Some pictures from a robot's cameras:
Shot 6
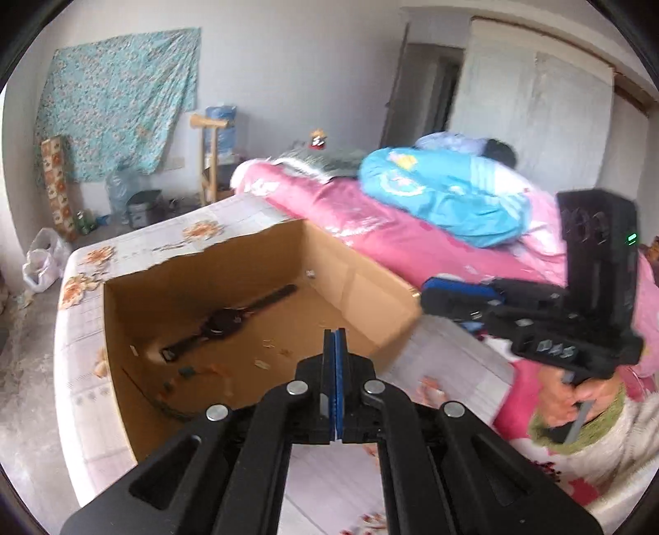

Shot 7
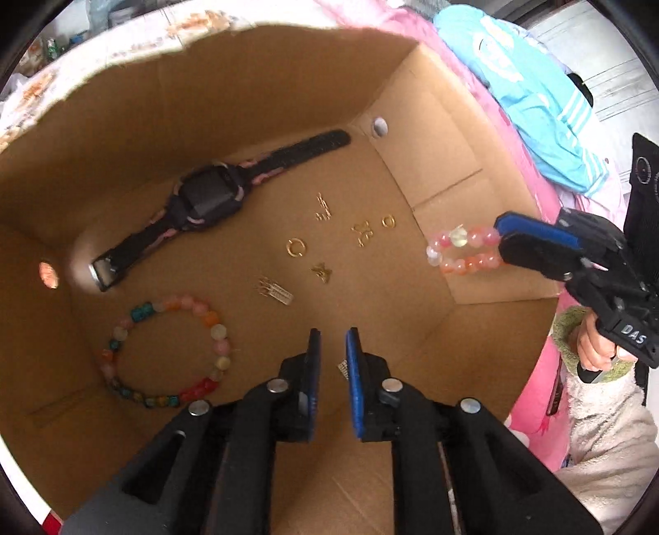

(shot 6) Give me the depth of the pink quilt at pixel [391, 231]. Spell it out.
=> five hundred sixty-nine millimetres
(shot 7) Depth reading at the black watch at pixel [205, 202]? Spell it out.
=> one hundred fifty millimetres
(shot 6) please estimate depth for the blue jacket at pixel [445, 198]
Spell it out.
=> six hundred twenty-six millimetres
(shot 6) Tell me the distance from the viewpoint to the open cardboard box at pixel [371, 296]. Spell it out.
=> three hundred twenty-six millimetres
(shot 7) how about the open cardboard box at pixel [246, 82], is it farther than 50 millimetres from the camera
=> yes
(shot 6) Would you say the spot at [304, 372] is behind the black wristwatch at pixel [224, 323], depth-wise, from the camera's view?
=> no
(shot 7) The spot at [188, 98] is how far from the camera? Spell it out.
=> ninety millimetres
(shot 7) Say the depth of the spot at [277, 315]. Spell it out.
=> one hundred seventy-three millimetres
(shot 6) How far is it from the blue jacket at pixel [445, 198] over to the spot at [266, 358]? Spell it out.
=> six hundred eight millimetres
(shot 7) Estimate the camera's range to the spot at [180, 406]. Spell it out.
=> one hundred thirty-five millimetres
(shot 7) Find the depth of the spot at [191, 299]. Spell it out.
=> one hundred fifty-one millimetres
